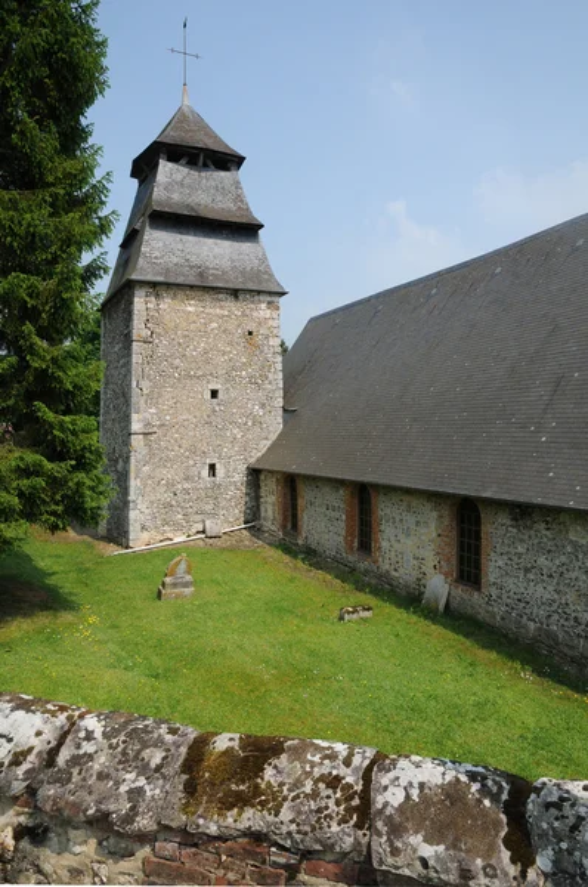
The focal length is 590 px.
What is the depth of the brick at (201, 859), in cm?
251.4
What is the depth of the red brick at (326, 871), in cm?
240.0
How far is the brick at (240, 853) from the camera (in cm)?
247.7
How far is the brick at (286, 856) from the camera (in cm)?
244.3
